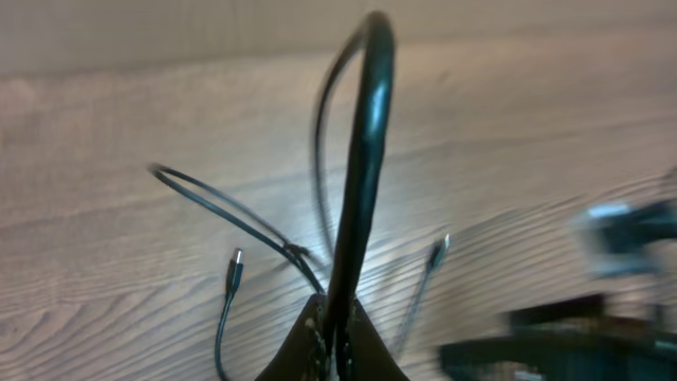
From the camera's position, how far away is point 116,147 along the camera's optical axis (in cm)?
36.4

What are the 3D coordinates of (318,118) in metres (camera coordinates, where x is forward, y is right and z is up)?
(0.413, -0.025, 0.088)

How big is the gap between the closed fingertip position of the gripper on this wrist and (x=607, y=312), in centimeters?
23.4

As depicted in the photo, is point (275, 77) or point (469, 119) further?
point (469, 119)

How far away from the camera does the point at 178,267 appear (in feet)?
1.11

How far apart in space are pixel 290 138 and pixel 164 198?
0.490 feet

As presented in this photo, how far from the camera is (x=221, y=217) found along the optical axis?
14.15 inches

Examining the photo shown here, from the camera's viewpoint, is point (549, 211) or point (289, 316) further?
point (549, 211)

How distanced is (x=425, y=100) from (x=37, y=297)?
465 mm

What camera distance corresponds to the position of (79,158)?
1.165 ft

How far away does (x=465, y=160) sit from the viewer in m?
0.43

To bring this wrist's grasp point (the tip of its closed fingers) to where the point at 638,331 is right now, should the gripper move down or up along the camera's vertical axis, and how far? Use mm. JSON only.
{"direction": "down", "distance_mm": 37}

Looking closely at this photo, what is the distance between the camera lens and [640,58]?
0.54m

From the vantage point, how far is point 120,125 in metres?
0.37

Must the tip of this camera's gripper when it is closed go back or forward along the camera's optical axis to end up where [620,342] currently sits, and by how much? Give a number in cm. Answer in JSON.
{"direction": "forward", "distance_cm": 6.2}

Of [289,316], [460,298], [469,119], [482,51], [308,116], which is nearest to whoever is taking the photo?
[289,316]

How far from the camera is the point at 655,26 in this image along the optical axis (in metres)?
0.56

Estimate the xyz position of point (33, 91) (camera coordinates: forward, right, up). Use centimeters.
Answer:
(36.8, -33.1, 10.8)

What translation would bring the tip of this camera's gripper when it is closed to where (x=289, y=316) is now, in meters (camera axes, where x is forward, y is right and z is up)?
(0.246, -0.049, -0.091)

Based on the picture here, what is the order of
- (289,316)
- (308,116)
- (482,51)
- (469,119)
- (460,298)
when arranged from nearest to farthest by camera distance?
(289,316) → (460,298) → (308,116) → (469,119) → (482,51)

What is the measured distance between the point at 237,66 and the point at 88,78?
0.16 metres

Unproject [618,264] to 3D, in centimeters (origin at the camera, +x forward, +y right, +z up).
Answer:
(17.9, 14.7, -3.8)

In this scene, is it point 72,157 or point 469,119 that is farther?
point 469,119

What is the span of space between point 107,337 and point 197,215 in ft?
0.44

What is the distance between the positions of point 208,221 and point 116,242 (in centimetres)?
8.9

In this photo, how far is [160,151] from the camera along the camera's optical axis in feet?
1.22

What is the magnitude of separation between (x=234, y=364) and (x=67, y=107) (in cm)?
32.5
